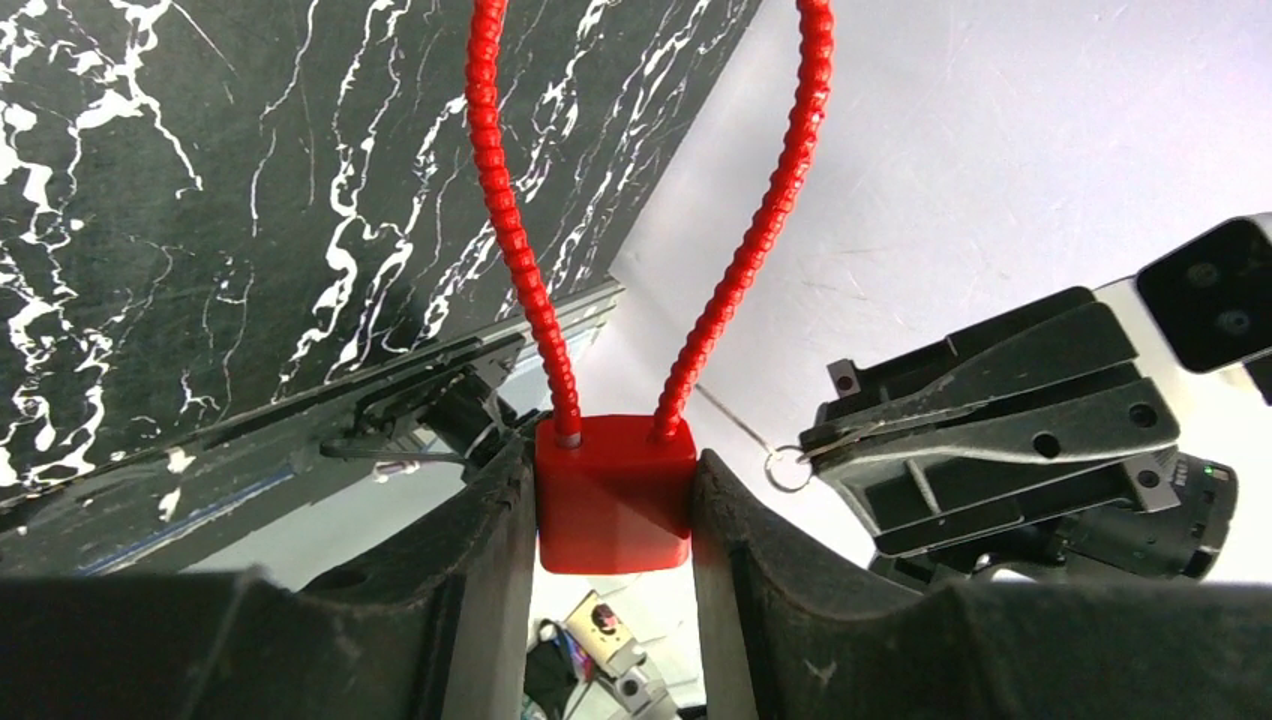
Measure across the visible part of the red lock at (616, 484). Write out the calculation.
True size ≈ 3.5 cm
Edge pixels: (616, 416), (616, 573)
Size in the image = 573 - 416 = 157 px
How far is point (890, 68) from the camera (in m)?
0.57
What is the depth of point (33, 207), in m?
0.21
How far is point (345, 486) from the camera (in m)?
0.55
